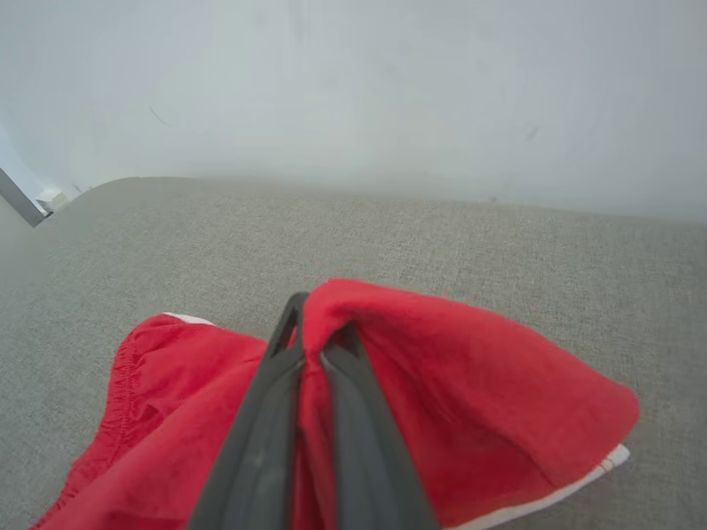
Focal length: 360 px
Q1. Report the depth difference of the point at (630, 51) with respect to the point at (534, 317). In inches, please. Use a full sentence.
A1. From the viewpoint, the point at (630, 51) is farther than the point at (534, 317) by approximately 2.8 inches.

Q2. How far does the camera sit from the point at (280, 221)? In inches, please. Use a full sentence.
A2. From the lens, the point at (280, 221) is about 12.3 inches away.

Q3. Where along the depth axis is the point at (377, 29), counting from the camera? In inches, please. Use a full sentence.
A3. Looking through the camera, the point at (377, 29) is about 13.7 inches away.

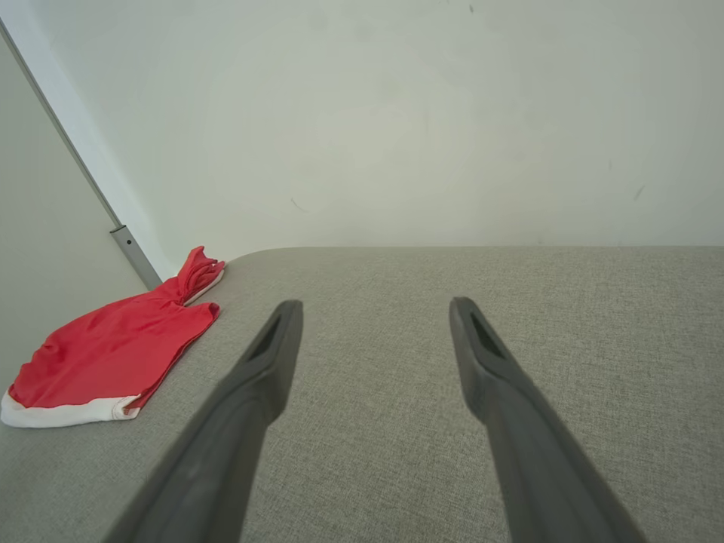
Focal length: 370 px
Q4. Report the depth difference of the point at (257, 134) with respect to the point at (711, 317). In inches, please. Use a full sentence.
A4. From the viewpoint, the point at (257, 134) is farther than the point at (711, 317) by approximately 18.5 inches.

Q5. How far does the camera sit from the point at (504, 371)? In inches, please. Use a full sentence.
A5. From the lens, the point at (504, 371) is about 3.0 inches away.

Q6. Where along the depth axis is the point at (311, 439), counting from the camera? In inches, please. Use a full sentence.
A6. Looking through the camera, the point at (311, 439) is about 8.9 inches away.

